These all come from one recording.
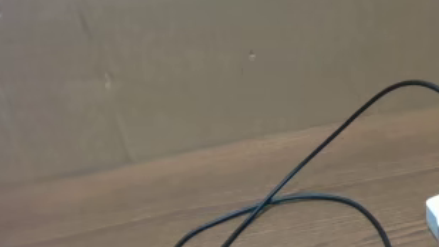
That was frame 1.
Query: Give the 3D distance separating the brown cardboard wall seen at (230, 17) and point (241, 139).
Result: 0.163 m.
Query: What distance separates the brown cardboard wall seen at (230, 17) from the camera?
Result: 0.583 m.
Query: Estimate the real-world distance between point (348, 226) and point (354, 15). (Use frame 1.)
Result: 0.289 m.
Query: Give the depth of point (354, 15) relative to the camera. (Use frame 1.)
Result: 0.572 m.
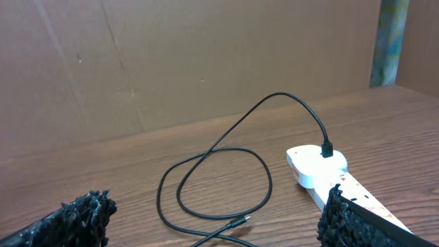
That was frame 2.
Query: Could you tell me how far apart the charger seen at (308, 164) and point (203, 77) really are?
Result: 0.370 m.
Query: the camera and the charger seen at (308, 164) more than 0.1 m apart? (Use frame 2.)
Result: Yes.
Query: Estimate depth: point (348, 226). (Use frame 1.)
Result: 0.405 m.
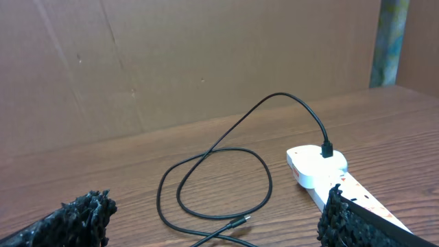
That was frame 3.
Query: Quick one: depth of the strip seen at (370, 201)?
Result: 0.267 m.
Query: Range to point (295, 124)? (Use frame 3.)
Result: 0.527 m.
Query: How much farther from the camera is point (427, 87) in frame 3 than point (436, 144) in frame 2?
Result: 0.165 m.
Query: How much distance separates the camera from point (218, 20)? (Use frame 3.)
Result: 0.540 m.
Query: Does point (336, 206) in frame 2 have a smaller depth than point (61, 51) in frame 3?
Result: Yes.
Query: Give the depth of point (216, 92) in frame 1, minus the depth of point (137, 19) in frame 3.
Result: 0.092 m.
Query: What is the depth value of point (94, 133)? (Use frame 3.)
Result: 0.631 m.
